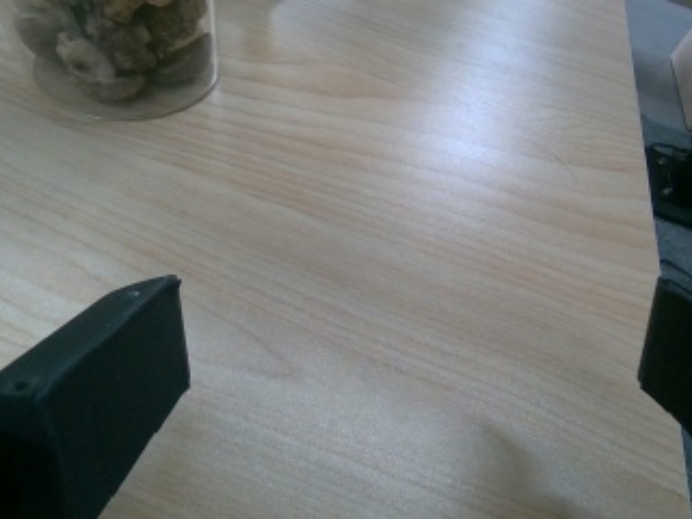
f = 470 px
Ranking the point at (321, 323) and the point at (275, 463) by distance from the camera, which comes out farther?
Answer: the point at (321, 323)
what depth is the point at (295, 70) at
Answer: 19.3 cm
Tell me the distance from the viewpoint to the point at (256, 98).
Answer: 17.7 cm
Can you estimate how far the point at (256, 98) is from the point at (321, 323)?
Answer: 9.6 cm
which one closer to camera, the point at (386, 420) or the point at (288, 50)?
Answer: the point at (386, 420)
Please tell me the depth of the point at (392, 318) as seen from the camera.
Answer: 13.0 cm
